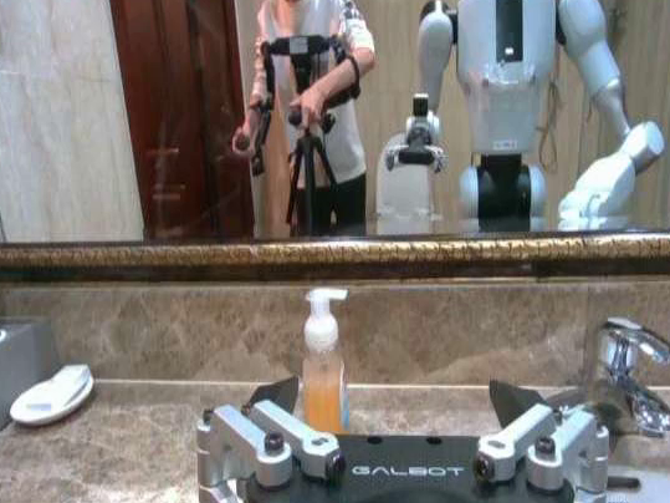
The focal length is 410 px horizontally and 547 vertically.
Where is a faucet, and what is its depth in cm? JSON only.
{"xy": [627, 407], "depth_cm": 46.5}
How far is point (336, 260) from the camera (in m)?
0.555
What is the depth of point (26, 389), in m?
0.604
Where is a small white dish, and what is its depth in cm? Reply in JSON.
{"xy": [52, 400], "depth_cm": 58.0}
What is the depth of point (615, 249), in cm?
52.7
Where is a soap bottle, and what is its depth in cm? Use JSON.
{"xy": [323, 364], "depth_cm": 50.1}
